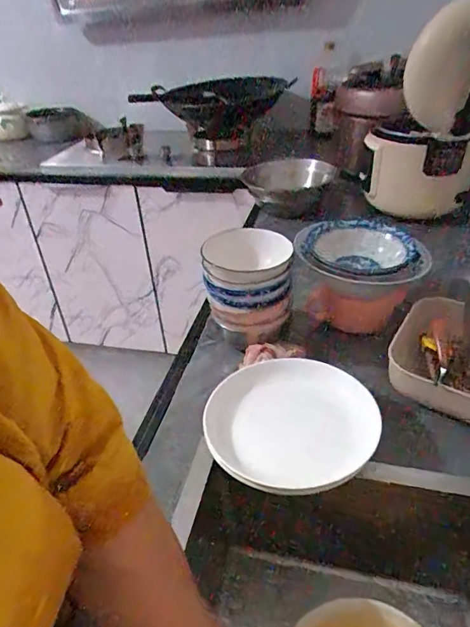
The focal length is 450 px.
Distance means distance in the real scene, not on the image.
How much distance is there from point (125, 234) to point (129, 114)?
382 mm

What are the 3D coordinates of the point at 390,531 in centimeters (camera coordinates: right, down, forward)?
(18.7, 26.2, 54.4)

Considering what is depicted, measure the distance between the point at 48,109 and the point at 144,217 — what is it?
22.30 inches

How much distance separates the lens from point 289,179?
3.638 feet

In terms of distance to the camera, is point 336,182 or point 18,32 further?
point 18,32

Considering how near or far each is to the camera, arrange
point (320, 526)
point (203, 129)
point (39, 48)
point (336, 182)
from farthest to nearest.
point (39, 48) > point (203, 129) > point (336, 182) > point (320, 526)

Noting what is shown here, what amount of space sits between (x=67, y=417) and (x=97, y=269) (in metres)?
1.341

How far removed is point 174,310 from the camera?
5.535 feet

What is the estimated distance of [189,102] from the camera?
1.296 metres

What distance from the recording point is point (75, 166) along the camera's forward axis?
1588 millimetres

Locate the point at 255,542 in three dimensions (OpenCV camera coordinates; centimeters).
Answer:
(2.7, 31.3, 61.7)

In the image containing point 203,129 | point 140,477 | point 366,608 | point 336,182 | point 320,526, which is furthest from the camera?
point 203,129

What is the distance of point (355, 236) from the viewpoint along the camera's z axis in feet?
2.323

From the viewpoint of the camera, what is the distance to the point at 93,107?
150.4 centimetres

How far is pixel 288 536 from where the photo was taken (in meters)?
0.609

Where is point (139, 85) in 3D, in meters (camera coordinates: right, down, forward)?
(-0.291, -0.693, 1.375)

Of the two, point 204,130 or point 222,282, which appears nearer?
point 222,282

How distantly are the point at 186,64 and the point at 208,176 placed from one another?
302 mm

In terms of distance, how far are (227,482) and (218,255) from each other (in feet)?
1.073

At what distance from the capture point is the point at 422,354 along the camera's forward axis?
63.0 cm

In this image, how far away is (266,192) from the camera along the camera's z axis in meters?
1.073

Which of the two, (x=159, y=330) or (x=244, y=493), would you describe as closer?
(x=244, y=493)

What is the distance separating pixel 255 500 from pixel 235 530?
0.173 feet
